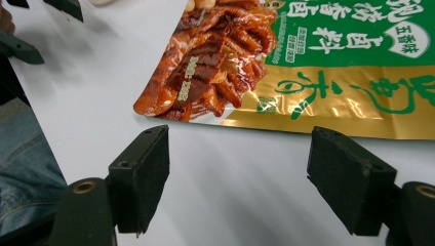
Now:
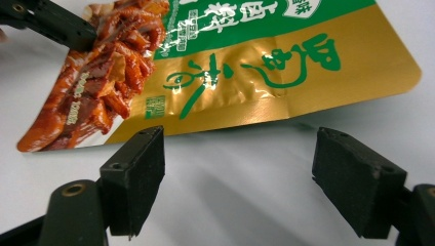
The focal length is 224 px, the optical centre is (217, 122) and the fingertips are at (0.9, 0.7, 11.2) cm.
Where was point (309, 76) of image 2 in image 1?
[417, 109]
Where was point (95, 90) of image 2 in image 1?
[207, 76]
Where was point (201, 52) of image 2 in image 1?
[309, 67]
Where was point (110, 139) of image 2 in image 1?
[224, 122]
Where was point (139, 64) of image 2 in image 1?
[251, 64]
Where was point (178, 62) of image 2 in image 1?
[287, 70]
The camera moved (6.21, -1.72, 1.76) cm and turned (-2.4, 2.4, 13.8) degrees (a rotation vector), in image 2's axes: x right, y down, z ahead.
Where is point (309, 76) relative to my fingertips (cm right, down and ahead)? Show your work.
Match in image 1: (417, 109)
Lens distortion: small
Corrected for the turn = (417, 109) rotated by (2.4, -2.4, -13.8) degrees = (393, 55)
Disparity in x = 393 - 309 = 84 px
Pixels from centre = 393 - 217 = 176 px
Depth = (focal length × move right - pixels from centre × move ahead) / disparity = (224 × 6.21 - 176 × 1.76) / 84 = (1391.04 - 309.76) / 84 = 1081.28 / 84 = 12.9 cm
Right of the camera = (x - centre x) × depth / focal length = (309 - 217) × 12.9 / 224 = 5.3 cm
Down from the camera = (y - centre y) × depth / focal length = (76 - 122) × 12.9 / 224 = -2.6 cm
Offset = (right, down, depth) - fingertips = (5.3, -2.6, 12.9) - (0.9, 0.7, 11.2) = (4.4, -3.3, 1.7) cm
Is that point where the fingertips would close? no
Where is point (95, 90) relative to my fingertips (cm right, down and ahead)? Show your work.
Match in image 1: (207, 76)
Lens distortion: small
Corrected for the turn = (207, 76) rotated by (2.4, -2.4, -13.8) degrees = (186, 71)
Disparity in x = 186 - 95 = 91 px
Pixels from centre = 186 - 217 = -31 px
Depth = (focal length × move right - pixels from centre × move ahead) / disparity = (224 × 6.21 - (-31) × 1.76) / 91 = (1391.04 - (-54.56)) / 91 = 1445.6 / 91 = 15.9 cm
Right of the camera = (x - centre x) × depth / focal length = (95 - 217) × 15.9 / 224 = -8.7 cm
Down from the camera = (y - centre y) × depth / focal length = (90 - 122) × 15.9 / 224 = -2.3 cm
Offset = (right, down, depth) - fingertips = (-8.7, -2.3, 15.9) - (0.9, 0.7, 11.2) = (-9.6, -3.0, 4.7) cm
Is that point where the fingertips would close? no
